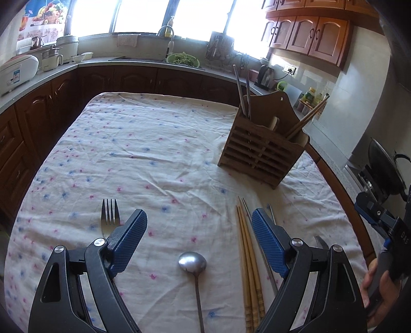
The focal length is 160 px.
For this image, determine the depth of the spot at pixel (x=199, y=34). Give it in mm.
1298 millimeters
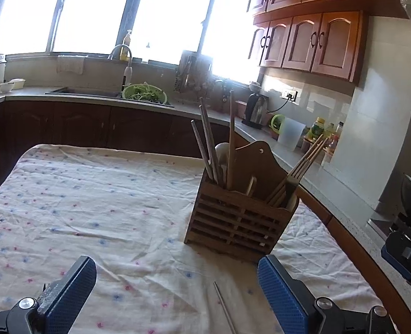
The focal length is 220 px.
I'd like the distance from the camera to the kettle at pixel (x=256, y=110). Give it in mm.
1468 millimeters
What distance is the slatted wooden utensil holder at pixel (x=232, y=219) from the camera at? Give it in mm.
327 millimeters
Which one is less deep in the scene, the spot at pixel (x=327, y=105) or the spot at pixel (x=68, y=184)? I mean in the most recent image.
The spot at pixel (x=68, y=184)
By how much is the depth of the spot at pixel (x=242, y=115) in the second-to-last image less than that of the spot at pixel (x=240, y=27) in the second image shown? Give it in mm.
1581 millimeters
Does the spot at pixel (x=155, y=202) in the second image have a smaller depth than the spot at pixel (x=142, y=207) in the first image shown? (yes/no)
No
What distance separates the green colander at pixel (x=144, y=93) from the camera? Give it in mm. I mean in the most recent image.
1436 millimeters
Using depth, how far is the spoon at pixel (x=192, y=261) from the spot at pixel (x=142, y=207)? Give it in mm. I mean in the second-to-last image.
103 millimeters
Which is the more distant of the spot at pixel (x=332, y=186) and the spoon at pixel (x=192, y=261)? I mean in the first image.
The spot at pixel (x=332, y=186)
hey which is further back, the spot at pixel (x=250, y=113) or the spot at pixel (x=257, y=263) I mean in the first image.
The spot at pixel (x=250, y=113)
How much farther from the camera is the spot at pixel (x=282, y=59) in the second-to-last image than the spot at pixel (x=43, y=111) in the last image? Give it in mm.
311 millimeters
